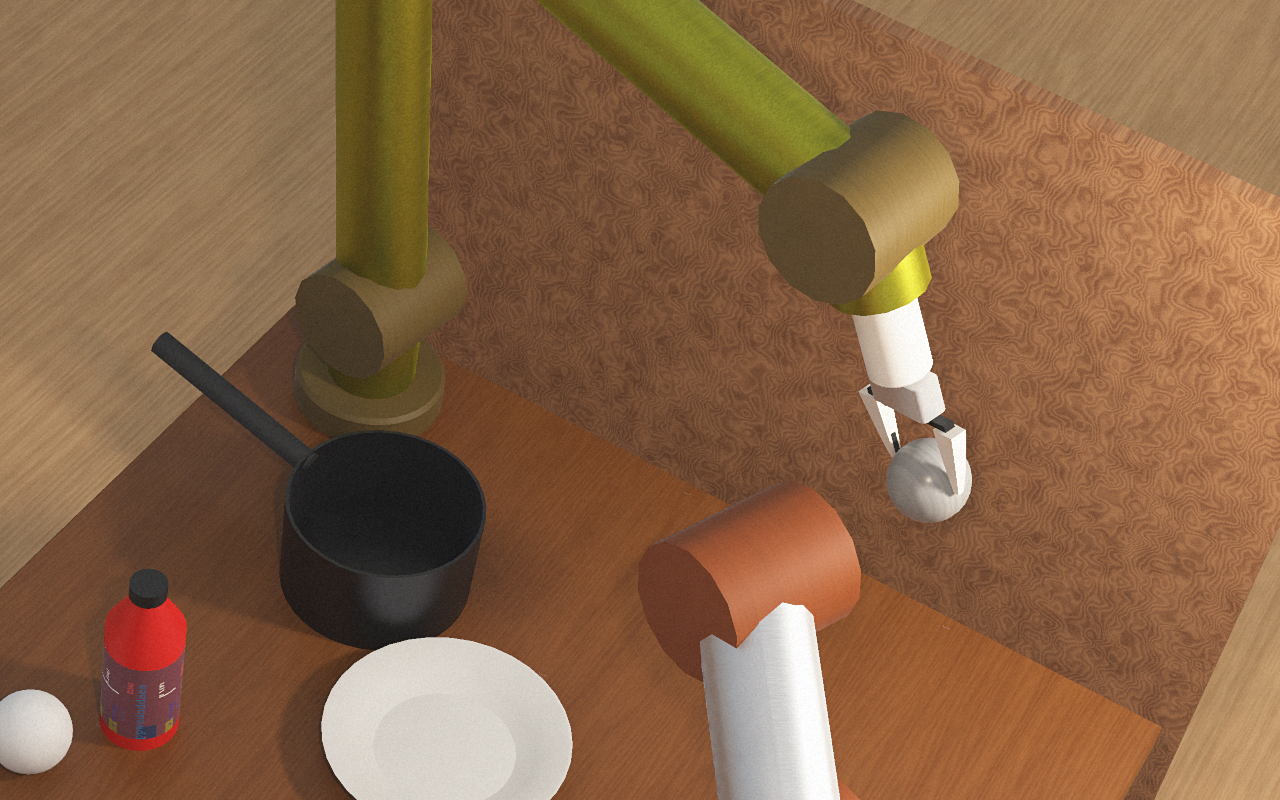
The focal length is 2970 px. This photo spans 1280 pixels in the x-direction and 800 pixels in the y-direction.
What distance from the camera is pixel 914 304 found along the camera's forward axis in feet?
7.286

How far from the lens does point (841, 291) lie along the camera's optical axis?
2.160 metres

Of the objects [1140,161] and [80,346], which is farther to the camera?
[80,346]

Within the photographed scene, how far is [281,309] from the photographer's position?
3727 millimetres

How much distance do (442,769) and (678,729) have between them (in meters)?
0.209

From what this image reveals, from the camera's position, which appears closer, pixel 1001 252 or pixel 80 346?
pixel 1001 252

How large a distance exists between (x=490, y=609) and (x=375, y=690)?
0.147m

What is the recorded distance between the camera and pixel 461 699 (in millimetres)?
2482

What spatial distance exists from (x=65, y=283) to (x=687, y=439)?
3.645ft

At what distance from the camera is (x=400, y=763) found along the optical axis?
7.954 feet

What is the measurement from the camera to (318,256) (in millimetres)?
3808

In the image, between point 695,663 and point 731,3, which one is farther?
point 731,3

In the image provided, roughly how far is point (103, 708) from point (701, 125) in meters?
0.681

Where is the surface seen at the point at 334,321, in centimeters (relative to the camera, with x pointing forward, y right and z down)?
(260.3, -26.7, -6.9)

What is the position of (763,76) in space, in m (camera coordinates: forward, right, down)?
(2.187, 0.091, -0.238)

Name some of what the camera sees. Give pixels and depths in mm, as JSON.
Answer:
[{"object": "ball", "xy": [33, 731], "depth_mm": 2318}, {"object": "pot", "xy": [363, 522], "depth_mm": 2606}]

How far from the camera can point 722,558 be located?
79.40 inches

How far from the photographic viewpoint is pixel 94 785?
7.757ft
